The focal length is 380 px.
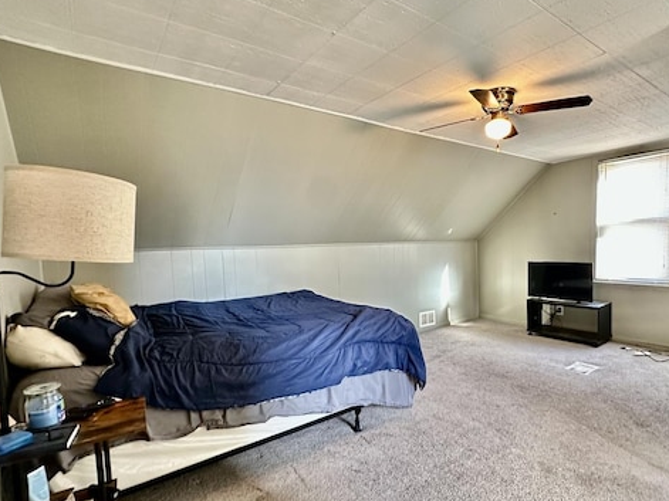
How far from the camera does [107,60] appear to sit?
2356mm

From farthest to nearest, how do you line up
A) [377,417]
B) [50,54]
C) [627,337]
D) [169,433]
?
1. [627,337]
2. [377,417]
3. [50,54]
4. [169,433]

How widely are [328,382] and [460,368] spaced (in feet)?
6.88

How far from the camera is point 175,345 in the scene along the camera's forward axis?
2.11 m

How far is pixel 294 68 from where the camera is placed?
7.86 feet

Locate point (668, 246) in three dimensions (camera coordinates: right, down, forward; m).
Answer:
(3.80, -0.04, 3.97)

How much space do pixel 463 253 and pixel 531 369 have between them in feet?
8.62

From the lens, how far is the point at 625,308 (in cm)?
433

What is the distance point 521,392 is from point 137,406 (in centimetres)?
293

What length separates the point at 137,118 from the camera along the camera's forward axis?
2.75 meters

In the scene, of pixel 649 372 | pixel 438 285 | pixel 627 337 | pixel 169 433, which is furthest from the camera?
pixel 438 285

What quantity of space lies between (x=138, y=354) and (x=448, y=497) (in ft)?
5.73

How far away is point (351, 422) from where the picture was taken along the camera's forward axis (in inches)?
108

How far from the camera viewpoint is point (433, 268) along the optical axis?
5601 millimetres

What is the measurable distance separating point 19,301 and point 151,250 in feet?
4.21

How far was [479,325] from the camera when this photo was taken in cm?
558

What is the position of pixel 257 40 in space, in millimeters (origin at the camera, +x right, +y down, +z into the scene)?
(-382, -1083, 2088)

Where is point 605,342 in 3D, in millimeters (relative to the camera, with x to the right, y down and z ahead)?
(3374, 1150, 4329)

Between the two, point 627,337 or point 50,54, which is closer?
point 50,54

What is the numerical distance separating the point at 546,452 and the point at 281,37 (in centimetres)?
284

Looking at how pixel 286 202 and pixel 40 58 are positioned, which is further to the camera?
pixel 286 202

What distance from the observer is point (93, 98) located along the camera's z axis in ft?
8.42

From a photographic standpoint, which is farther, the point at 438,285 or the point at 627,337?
the point at 438,285
